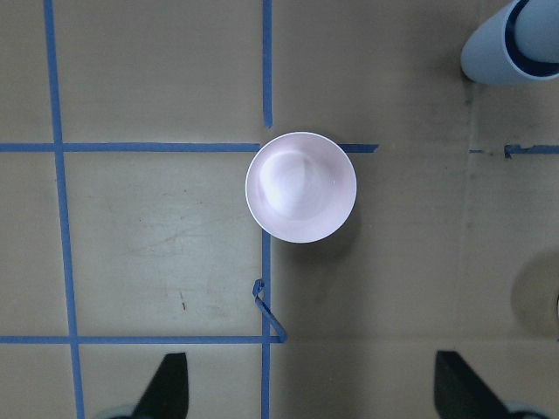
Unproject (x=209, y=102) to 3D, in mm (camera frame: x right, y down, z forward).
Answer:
(-84, -120, 456)

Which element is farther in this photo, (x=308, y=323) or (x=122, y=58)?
(x=308, y=323)

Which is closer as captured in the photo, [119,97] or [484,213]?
[119,97]

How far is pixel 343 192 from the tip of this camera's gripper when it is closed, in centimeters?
30.0

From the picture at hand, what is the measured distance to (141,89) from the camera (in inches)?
17.81

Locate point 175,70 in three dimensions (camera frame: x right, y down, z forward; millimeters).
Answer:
(-119, -155, 450)

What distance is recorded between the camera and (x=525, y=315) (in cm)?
50.6

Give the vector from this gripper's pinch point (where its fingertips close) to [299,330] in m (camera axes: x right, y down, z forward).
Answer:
(0.008, 0.093, 0.343)

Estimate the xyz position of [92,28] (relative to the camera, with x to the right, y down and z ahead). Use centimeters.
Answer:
(-20.9, -19.8, 44.1)

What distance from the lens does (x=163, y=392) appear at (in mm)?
117

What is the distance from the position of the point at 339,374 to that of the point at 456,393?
416 mm

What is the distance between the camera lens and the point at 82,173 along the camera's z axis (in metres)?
0.466

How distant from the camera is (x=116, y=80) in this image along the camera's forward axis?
45.0 centimetres

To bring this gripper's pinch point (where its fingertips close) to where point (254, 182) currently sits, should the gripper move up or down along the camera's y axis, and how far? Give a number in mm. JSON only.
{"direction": "up", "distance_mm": 89}

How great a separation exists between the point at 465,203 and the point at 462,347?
0.609ft

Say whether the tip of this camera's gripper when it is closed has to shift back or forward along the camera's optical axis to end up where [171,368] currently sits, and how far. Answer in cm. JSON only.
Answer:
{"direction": "back", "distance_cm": 3.0}

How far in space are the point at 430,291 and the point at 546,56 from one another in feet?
0.938

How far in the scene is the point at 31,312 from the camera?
49.4 cm

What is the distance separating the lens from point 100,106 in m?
0.455

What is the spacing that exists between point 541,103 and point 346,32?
240 mm

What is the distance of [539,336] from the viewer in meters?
0.511

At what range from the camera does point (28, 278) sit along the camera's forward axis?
1.595ft

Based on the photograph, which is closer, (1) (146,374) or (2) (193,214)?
(2) (193,214)

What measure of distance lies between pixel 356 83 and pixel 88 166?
321 millimetres

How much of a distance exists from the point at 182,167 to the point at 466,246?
35.2cm
